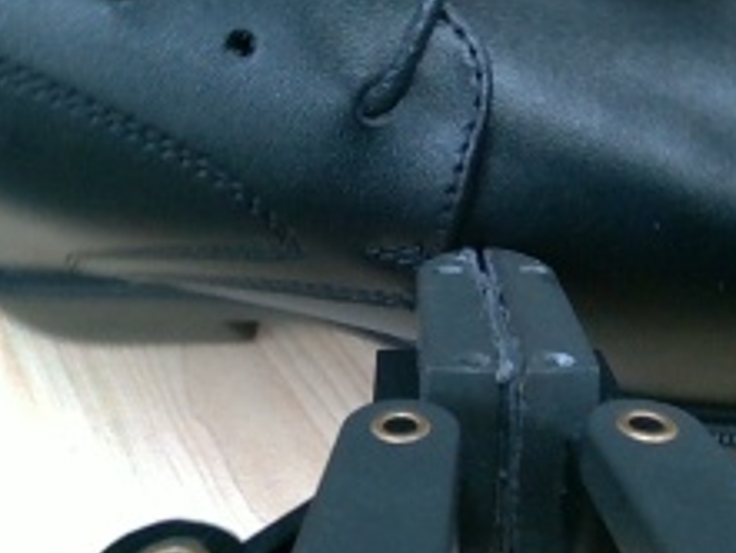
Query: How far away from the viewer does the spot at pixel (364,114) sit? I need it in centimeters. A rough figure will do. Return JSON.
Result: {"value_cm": 10}
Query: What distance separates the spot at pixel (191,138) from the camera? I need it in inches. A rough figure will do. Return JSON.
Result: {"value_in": 4}
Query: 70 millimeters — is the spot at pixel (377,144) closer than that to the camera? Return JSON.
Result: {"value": false}
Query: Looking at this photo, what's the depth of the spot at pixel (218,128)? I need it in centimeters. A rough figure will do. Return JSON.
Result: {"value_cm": 11}
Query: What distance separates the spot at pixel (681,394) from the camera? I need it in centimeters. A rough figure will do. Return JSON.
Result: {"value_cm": 12}
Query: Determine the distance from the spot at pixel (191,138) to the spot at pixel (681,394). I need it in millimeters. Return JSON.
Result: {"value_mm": 92}
